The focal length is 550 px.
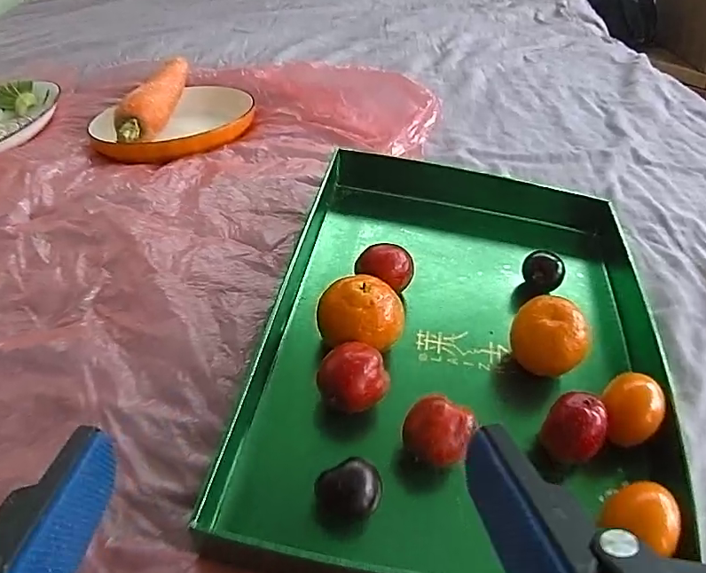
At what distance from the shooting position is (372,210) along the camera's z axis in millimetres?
398

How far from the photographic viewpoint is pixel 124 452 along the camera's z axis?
0.229 m

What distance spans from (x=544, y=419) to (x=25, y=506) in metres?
0.250

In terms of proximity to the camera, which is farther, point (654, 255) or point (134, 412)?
point (654, 255)

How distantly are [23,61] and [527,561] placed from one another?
89.9 cm

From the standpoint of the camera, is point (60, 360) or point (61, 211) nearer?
point (60, 360)

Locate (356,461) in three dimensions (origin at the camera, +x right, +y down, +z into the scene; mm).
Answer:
(3, 73, 219)

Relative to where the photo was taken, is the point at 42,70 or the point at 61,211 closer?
the point at 61,211

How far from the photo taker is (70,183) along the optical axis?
0.414 meters

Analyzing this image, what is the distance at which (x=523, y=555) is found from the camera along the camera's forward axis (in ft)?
0.283

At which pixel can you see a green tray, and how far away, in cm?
(484,206), 40.8 cm

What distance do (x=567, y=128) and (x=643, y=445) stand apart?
16.25 inches

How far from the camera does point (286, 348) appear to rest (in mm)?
292

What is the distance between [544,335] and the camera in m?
0.274

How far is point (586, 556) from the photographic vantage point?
0.243ft

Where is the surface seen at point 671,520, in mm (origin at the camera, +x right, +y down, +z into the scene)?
(143, 100, 194)

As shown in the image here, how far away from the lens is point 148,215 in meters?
0.363

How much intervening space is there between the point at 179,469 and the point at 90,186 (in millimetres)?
274

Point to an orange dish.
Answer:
(174, 126)
